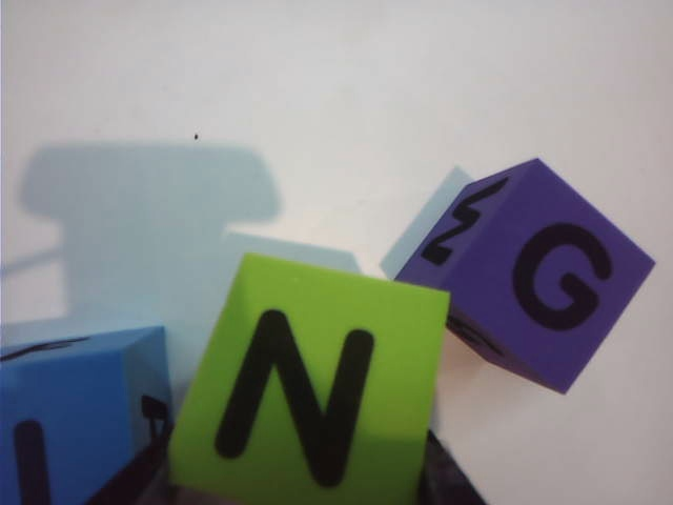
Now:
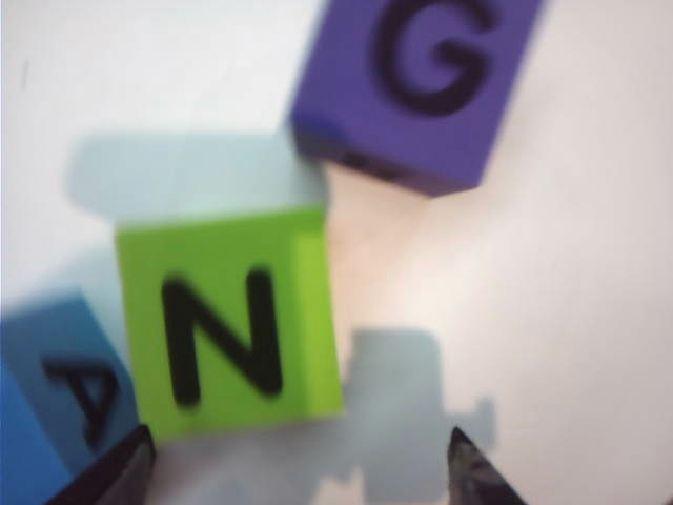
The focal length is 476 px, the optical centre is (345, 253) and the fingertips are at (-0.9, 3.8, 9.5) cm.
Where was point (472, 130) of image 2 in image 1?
[569, 349]
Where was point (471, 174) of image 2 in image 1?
[561, 381]
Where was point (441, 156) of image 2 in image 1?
[541, 359]
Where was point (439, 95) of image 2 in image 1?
[552, 313]
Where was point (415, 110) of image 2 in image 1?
[531, 316]
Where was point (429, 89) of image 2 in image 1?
[547, 305]
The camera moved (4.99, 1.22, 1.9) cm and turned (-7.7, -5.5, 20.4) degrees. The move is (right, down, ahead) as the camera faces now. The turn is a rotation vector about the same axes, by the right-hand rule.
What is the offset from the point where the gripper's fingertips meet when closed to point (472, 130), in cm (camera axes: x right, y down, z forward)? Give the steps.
In image 1: (569, 349)
Lens distortion: small
Corrected for the turn = (569, 349) rotated by (7.7, 5.5, -20.4) degrees = (634, 193)
Disparity in x = 634 - 472 = 162 px
Pixels from centre = 634 - 345 = 289 px
Depth = (focal length · move right - pixels from centre · move ahead) / disparity = (476 · 4.99 - 289 · 1.9) / 162 = (2375.24 - 549.1) / 162 = 1826.14 / 162 = 11.3 cm
Right of the camera = (x - centre x) · depth / focal length = (472 - 345) · 11.3 / 476 = 3.0 cm
Down from the camera = (y - centre y) · depth / focal length = (130 - 253) · 11.3 / 476 = -2.9 cm
From the fingertips = (right, down, depth) - fingertips = (3.0, -2.9, 11.3) - (-0.9, 3.8, 9.5) = (3.9, -6.7, 1.8) cm
Would closing now pinch that exact spot? no
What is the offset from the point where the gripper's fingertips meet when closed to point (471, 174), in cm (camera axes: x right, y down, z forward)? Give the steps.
In image 1: (561, 381)
Lens distortion: small
Corrected for the turn = (561, 381) rotated by (7.7, 5.5, -20.4) degrees = (635, 227)
Disparity in x = 635 - 471 = 164 px
Pixels from centre = 635 - 345 = 290 px
Depth = (focal length · move right - pixels from centre · move ahead) / disparity = (476 · 4.99 - 290 · 1.9) / 164 = (2375.24 - 551) / 164 = 1824.24 / 164 = 11.1 cm
Right of the camera = (x - centre x) · depth / focal length = (471 - 345) · 11.1 / 476 = 2.9 cm
Down from the camera = (y - centre y) · depth / focal length = (174 - 253) · 11.1 / 476 = -1.8 cm
From the fingertips = (right, down, depth) - fingertips = (2.9, -1.8, 11.1) - (-0.9, 3.8, 9.5) = (3.8, -5.6, 1.6) cm
Would closing now pinch that exact spot? no
